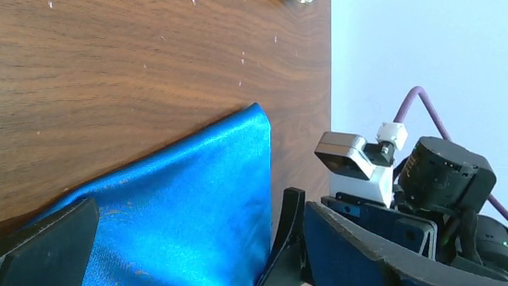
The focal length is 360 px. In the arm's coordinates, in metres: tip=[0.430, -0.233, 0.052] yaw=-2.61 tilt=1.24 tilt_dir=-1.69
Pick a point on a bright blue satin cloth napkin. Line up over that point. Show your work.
Bright blue satin cloth napkin: at (179, 254)
Spot straight below the gripper: (118, 202)
Gap right in the picture ≈ 0.053 m
Gap up in the picture ≈ -0.037 m
Picture right, in the arm's axes = (cos(yaw), sin(yaw)) = (cos(-2.61), sin(-2.61)) = (-0.862, -0.507)
Picture up, in the arm's axes = (-sin(yaw), cos(yaw)) = (0.507, -0.862)
Move = gap right × picture right + gap up × picture up = 0.053 × (-0.862, -0.507) + (-0.037) × (0.507, -0.862) = (-0.064, 0.005) m
Target = tip + move = (0.430, -0.233) + (-0.064, 0.005) = (0.366, -0.228) m
Length of the move = √((-0.064)² + 0.005²) = 0.064 m
Lined up already (within 0.02 m)? 0.064 ≥ 0.02, so no
